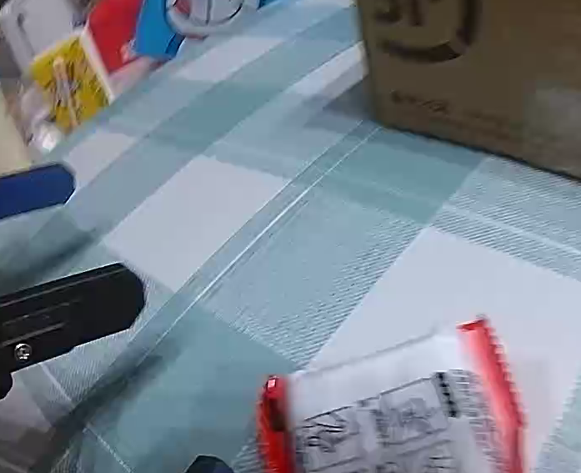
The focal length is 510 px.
In the real scene, the surface at <482, 187> and the surface at <391, 451> are separated by 14.3cm, point to point.
In this image, the depth of the surface at <57, 1> is roughly 97.1cm.
The 3D distance between the surface at <502, 167> and the surface at <57, 1> comes to 110.1cm.
The surface at <203, 290> sits 22.3cm from the camera.
